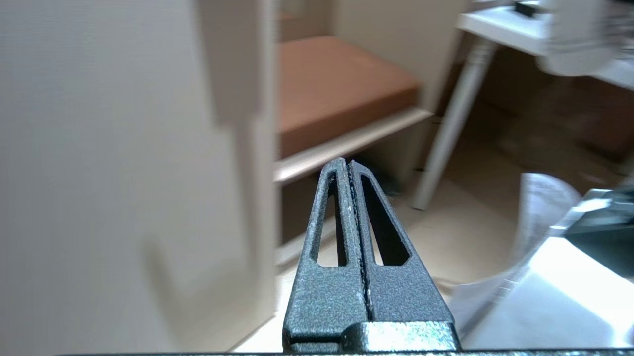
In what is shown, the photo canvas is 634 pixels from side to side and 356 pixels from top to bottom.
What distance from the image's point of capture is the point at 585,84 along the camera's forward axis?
1.370 meters

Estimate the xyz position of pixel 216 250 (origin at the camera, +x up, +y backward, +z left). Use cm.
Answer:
(-12.3, -58.7, 18.3)

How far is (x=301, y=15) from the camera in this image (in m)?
1.109

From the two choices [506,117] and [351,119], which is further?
[506,117]

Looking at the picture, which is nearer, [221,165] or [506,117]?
[221,165]

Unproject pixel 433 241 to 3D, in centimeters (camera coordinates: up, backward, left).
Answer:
(-22.0, -120.8, -43.7)

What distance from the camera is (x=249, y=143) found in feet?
1.610

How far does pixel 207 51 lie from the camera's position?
0.365 meters

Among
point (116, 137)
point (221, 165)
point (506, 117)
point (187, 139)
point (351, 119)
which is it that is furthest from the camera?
point (506, 117)

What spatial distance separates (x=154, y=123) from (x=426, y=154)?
4.105ft

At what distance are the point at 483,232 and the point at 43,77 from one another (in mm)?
1365

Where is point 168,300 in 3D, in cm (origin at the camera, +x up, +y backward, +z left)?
(-21.1, -57.7, 26.6)

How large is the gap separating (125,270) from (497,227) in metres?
1.306

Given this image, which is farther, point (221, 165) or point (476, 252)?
point (476, 252)

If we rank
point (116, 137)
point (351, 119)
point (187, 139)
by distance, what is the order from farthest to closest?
point (351, 119) > point (187, 139) > point (116, 137)

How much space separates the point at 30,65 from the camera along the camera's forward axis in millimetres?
271

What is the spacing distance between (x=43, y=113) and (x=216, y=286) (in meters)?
0.454

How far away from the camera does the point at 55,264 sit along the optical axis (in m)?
0.389

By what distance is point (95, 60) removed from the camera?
299mm

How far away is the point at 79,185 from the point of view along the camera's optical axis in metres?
0.354

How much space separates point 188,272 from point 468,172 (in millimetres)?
1349

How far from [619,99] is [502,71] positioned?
62.7 cm

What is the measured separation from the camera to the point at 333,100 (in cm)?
84.5
